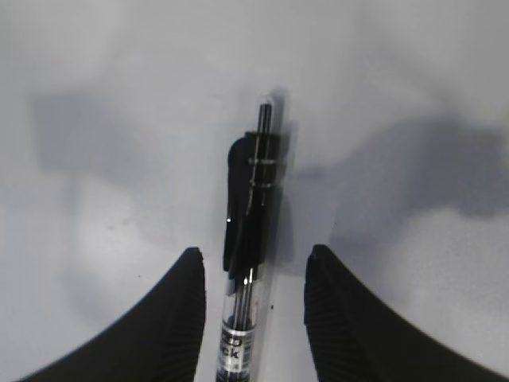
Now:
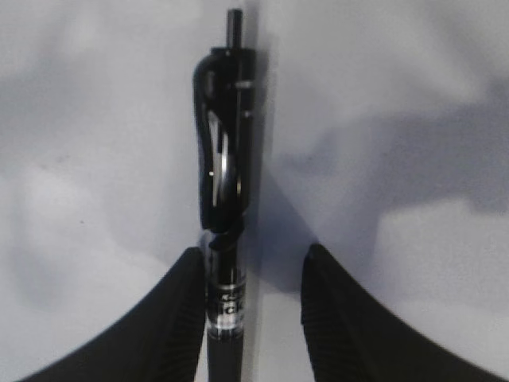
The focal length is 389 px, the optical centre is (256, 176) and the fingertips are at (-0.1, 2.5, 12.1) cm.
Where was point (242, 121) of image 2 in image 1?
[263, 190]
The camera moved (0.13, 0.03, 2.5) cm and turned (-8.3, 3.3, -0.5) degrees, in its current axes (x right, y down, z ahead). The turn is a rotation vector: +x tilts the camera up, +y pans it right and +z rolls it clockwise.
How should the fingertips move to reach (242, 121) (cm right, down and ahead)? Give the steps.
Same point in image 1: (263, 190)
Lens distortion: small, but the point shifts too little to triangulate reliably
Estimated depth ≈ 10.2 cm
Right of the camera = (x - centre x) * depth / focal length = (242 - 256) * 10.2 / 389 = -0.4 cm
Down from the camera = (y - centre y) * depth / focal length = (121 - 176) * 10.2 / 389 = -1.4 cm
Offset = (right, down, depth) - fingertips = (-0.4, -1.4, 10.2) - (-0.1, 2.5, 12.1) = (-0.3, -3.9, -1.9) cm
Is that point where the fingertips would close? no
